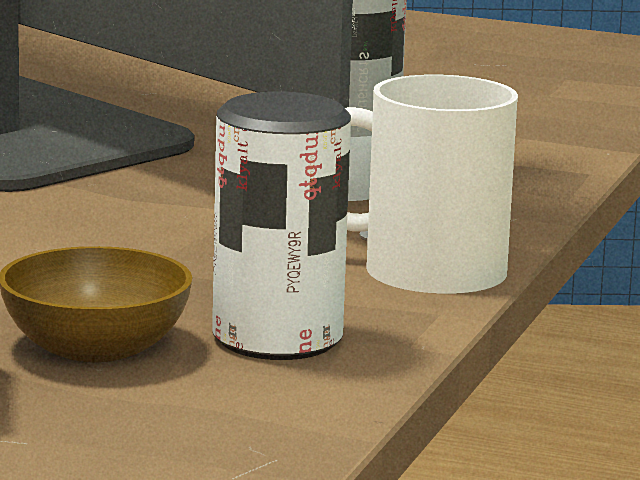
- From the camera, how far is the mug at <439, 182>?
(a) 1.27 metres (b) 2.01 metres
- a
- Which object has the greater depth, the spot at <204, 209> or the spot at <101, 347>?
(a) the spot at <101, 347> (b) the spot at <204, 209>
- b
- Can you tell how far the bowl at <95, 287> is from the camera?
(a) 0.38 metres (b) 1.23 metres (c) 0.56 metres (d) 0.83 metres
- b
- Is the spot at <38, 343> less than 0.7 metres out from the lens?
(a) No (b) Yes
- a
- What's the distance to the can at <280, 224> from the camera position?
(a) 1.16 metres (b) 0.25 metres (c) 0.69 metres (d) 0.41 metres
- a
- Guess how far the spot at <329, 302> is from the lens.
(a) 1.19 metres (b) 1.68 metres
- a
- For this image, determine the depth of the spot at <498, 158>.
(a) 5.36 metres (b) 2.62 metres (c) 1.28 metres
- c
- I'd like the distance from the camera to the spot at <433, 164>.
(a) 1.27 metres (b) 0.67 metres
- a
